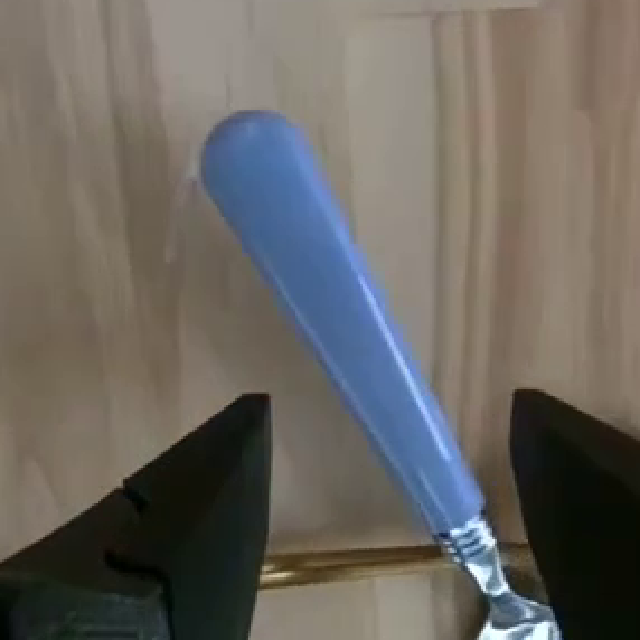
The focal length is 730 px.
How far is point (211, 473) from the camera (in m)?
0.076
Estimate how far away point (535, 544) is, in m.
0.095
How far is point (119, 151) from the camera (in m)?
0.138
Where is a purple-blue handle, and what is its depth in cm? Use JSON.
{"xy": [265, 184], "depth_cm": 13.3}
